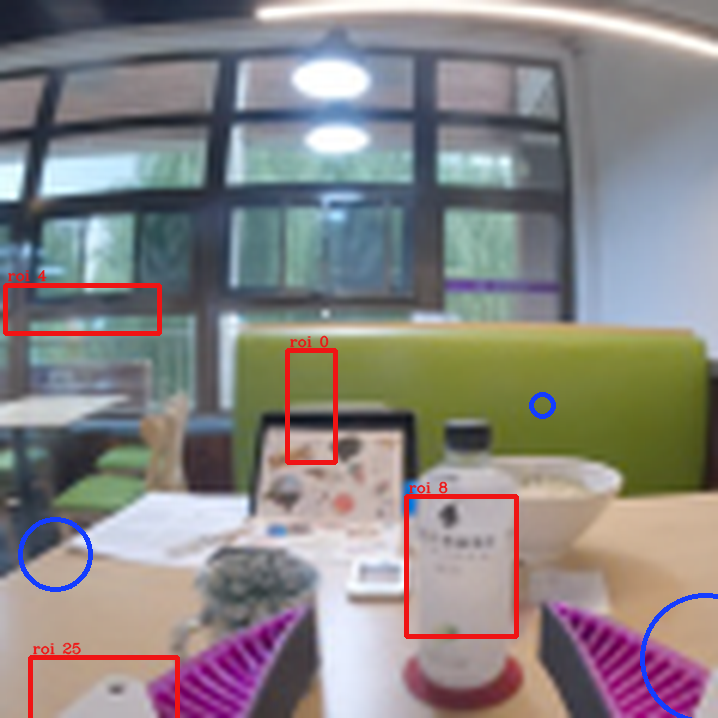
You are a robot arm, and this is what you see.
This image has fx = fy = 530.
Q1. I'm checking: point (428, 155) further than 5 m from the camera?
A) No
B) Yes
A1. A

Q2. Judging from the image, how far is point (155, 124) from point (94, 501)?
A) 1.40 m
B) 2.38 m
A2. B

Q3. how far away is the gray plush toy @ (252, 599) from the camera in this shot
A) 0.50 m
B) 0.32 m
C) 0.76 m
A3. B

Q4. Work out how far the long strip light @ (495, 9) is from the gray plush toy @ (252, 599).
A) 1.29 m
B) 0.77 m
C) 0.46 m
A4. A

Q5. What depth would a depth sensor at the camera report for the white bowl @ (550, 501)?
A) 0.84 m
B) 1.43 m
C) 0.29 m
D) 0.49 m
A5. D

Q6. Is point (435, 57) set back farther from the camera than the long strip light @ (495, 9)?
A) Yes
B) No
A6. A

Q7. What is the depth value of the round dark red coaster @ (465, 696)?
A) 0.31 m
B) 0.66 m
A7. A

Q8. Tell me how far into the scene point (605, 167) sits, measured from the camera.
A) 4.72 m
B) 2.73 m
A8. B

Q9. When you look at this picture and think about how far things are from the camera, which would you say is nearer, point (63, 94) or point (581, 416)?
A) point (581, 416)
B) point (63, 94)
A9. A

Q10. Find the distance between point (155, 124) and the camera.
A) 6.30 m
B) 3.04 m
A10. B

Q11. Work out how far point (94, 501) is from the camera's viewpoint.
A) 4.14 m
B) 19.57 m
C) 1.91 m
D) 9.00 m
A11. C

